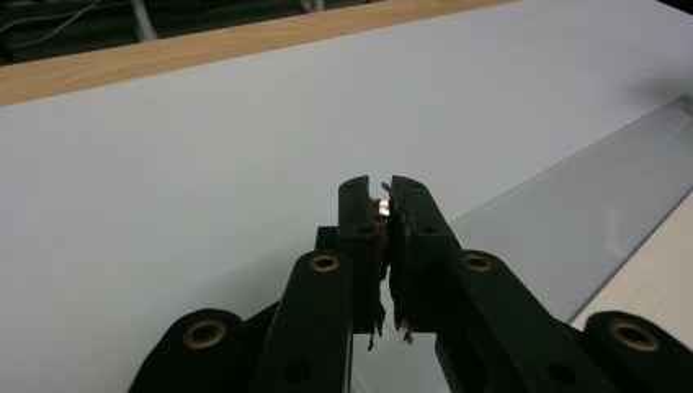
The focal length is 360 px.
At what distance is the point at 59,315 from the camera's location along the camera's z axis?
0.133 meters

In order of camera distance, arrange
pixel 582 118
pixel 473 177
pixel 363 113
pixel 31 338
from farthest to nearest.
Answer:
1. pixel 582 118
2. pixel 363 113
3. pixel 473 177
4. pixel 31 338

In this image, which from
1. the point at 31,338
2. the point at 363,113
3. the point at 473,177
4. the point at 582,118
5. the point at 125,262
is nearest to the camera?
the point at 31,338

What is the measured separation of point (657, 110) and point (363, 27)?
259 mm

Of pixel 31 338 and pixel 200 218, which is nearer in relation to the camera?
pixel 31 338

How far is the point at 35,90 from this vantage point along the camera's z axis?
9.59 inches

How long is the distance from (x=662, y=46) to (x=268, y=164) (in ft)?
1.338

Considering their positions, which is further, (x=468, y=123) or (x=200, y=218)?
(x=468, y=123)

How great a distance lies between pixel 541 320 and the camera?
0.057 metres

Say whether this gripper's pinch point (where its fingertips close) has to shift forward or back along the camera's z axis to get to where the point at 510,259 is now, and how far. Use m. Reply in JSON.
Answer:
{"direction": "forward", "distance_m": 0.056}

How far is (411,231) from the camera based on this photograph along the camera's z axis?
81 mm

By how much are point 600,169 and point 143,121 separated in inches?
10.91

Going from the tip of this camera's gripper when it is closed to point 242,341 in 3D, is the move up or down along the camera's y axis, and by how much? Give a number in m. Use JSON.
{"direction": "down", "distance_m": 0.022}

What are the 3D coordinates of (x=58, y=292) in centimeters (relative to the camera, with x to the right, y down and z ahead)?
(-11.4, 3.8, 13.8)

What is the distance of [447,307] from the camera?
0.249 feet

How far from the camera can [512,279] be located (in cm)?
6.8

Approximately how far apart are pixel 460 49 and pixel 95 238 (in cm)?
29.0

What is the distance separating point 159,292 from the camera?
0.142 m

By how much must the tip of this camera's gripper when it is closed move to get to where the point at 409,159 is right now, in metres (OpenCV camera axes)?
(0.027, -0.023, 0.095)

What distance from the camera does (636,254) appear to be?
17.7cm

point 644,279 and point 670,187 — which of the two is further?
point 670,187

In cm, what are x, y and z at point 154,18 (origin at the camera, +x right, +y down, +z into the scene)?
(-86.1, -79.6, 157.6)

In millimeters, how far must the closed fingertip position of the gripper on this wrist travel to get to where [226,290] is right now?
77

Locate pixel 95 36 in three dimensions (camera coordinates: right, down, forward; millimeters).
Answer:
(-1026, -653, 1437)

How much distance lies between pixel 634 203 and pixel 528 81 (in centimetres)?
12.4

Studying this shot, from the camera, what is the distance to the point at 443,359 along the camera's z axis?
0.254ft

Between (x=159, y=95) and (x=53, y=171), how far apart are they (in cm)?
7.5
